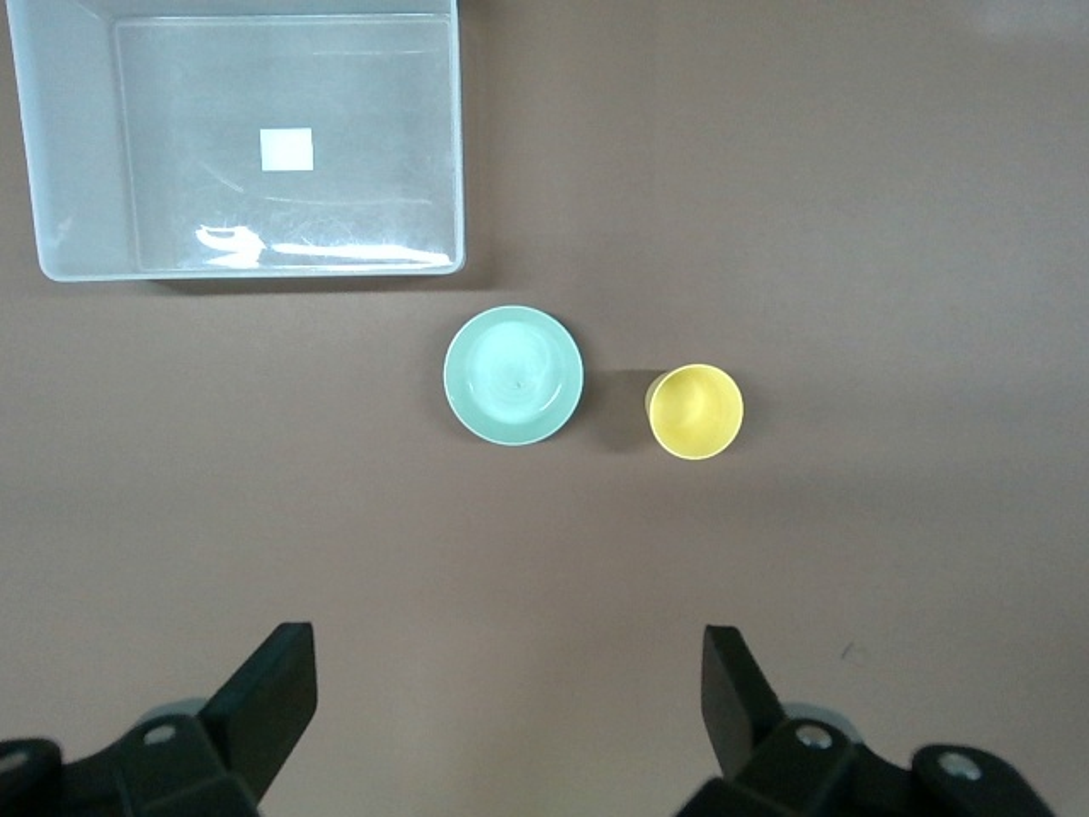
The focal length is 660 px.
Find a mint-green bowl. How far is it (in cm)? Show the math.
Pixel: (513, 373)
Opposite edges: (513, 305), (513, 445)
Size in the image = 445 - 305 = 140 px
Real size ≈ 12.3 cm
Distance from the camera = focal length · real size / size in the image = 660 · 12.3 / 140 = 58.0 cm
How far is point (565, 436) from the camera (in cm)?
61.6
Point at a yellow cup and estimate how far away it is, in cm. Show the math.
Pixel: (693, 404)
Opposite edges: (651, 427), (741, 396)
Size in the image = √((741 - 651)² + (427 - 396)²) = 95 px
Real size ≈ 7.9 cm
Distance from the camera = focal length · real size / size in the image = 660 · 7.9 / 95 = 54.9 cm
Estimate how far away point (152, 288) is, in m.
0.591
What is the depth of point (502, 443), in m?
0.582
